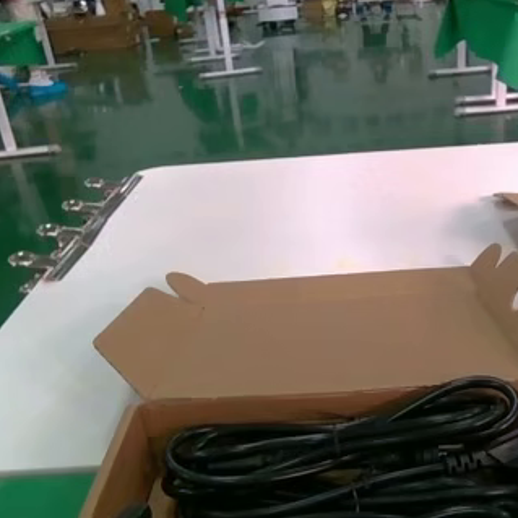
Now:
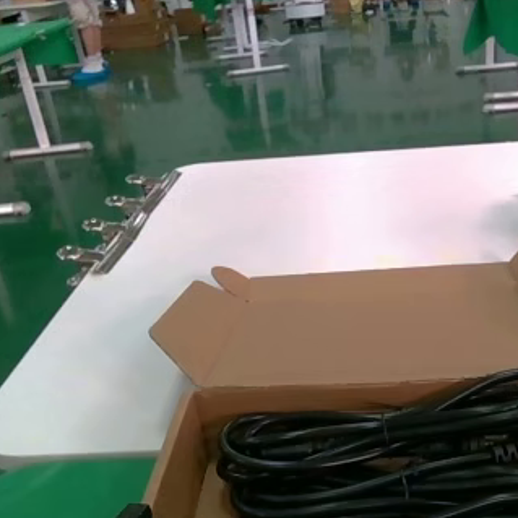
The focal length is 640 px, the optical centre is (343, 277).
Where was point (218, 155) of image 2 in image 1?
[191, 157]
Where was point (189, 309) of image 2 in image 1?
[138, 318]
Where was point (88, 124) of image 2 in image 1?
[57, 126]
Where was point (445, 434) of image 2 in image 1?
[398, 445]
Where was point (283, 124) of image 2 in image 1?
[257, 127]
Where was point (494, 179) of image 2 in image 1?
[458, 182]
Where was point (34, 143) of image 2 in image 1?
[0, 146]
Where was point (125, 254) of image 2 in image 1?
[80, 259]
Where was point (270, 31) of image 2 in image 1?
[243, 34]
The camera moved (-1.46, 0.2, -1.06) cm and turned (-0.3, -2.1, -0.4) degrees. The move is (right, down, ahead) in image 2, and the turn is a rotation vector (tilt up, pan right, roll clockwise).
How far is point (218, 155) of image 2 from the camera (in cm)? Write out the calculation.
In image 1: (191, 157)
Lens distortion: small
Corrected for the turn = (191, 157) rotated by (0.3, 2.1, 0.4) degrees = (216, 154)
Disparity in x = 216 - 218 = -2 px, too small to triangulate
Depth ≈ 346.7 cm
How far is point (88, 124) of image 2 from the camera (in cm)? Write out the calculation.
In image 1: (57, 126)
Lens distortion: small
Corrected for the turn = (57, 126) rotated by (0.3, 2.1, 0.4) degrees = (85, 123)
Disparity in x = 85 - 88 = -3 px, too small to triangulate
Depth ≈ 431.7 cm
